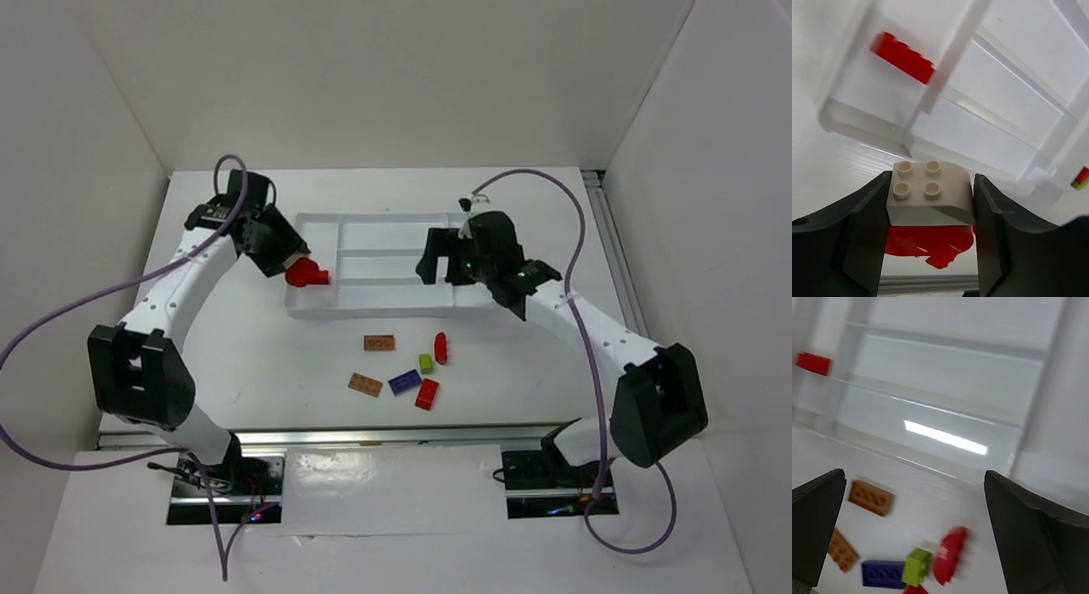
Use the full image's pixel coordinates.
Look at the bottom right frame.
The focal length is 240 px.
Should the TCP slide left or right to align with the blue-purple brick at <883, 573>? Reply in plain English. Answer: Relative to the gripper, the blue-purple brick at <883, 573> is on the left.
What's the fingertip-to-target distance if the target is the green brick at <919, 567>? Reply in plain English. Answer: The Euclidean distance from the gripper fingertips to the green brick at <919, 567> is 0.187 metres.
